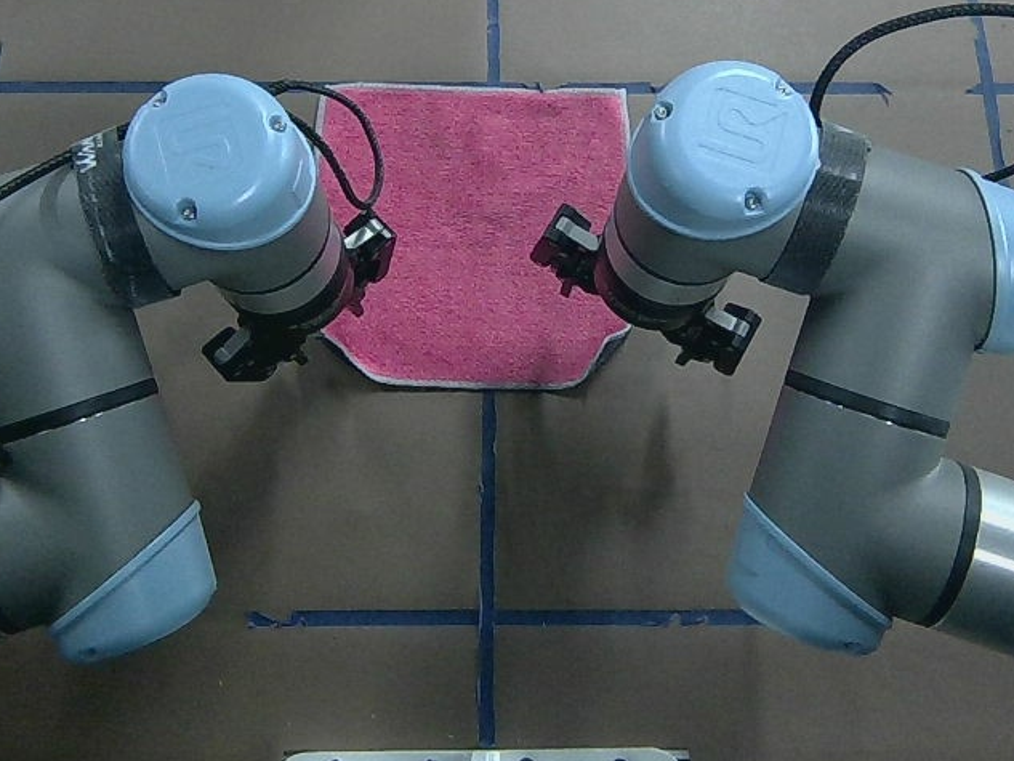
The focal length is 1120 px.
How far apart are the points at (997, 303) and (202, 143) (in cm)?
35.0
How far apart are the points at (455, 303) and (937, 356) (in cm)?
41.3
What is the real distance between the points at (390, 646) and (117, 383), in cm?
34.0
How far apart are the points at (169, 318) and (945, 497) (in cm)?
56.1
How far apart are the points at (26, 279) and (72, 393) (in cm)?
5.4
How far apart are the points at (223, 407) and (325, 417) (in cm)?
7.4
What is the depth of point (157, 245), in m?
0.500
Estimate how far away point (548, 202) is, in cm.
85.8
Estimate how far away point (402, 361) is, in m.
0.815
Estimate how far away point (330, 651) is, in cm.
74.5
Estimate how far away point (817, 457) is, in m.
0.487
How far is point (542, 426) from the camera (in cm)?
80.0
